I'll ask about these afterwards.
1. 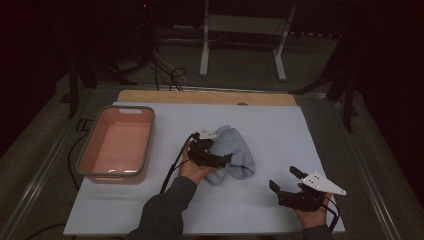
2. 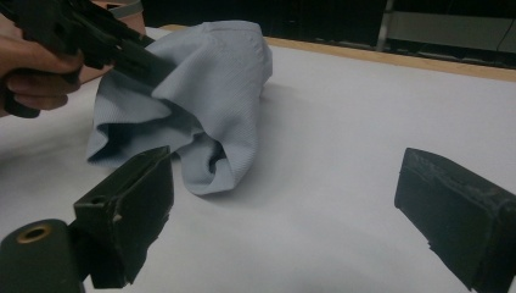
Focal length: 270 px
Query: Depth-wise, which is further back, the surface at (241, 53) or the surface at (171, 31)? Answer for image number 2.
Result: surface at (171, 31)
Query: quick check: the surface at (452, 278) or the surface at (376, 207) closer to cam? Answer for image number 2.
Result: surface at (452, 278)
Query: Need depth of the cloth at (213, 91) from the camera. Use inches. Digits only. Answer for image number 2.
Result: 7.8
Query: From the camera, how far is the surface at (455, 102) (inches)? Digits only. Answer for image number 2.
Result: 12.1
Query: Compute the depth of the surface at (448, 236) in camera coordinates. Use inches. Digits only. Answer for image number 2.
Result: 2.8
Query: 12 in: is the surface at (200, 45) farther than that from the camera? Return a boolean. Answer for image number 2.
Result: false
